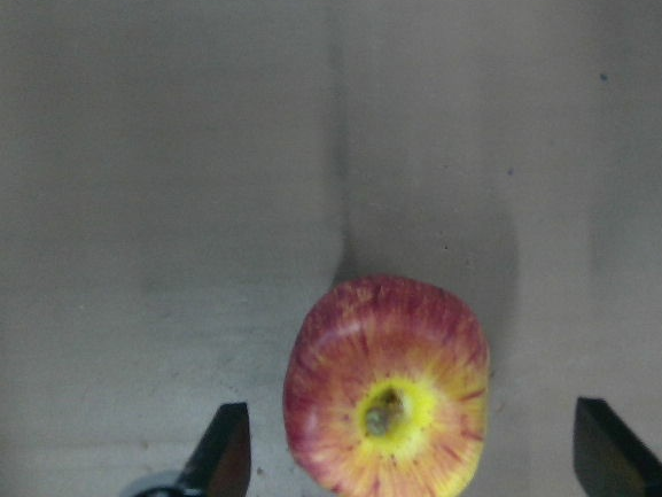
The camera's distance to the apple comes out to 14.9 cm.
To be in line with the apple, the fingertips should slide 0.7 cm left.
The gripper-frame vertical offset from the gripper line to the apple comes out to 1.3 cm up.
